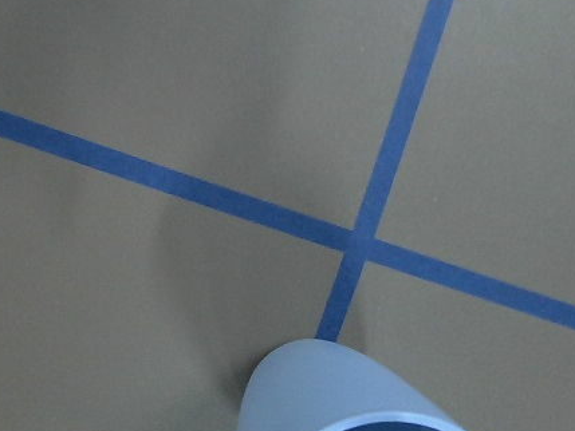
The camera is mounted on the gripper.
Distance of the spot at [152, 28] from the lens? 31.8 cm
Say the depth of the spot at [304, 102]. 33.3 cm
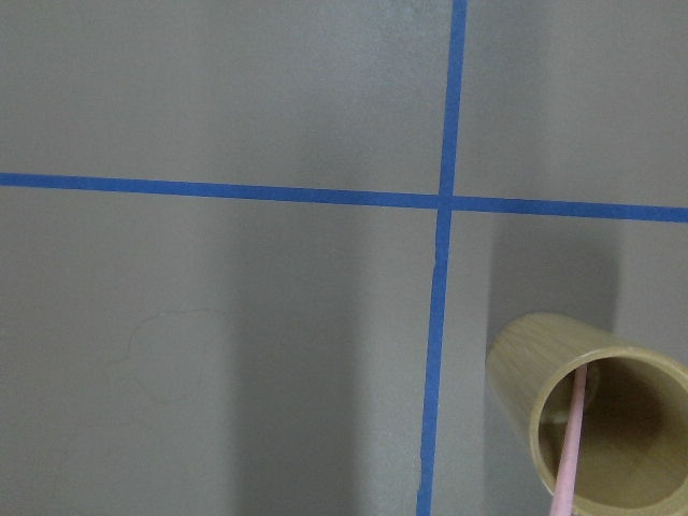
Distance of the spot at [276, 143] from the lens? 36.2 cm
Say the depth of the spot at [206, 108]. 36.7 cm
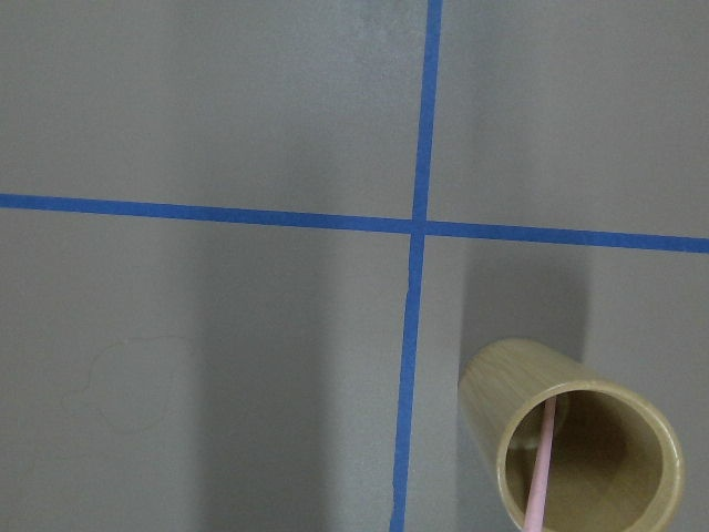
Distance of the spot at [444, 92] from the lens? 35.4 cm
Say the depth of the spot at [568, 324]. 35.1 cm
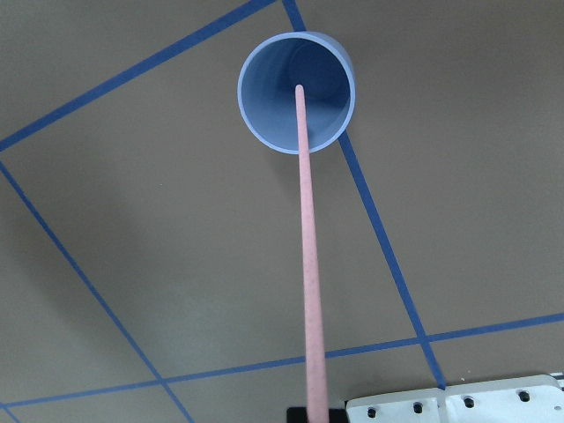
Distance of the spot at [500, 324] from the lens? 44.0 cm
Say the depth of the spot at [293, 122]. 32.9 cm
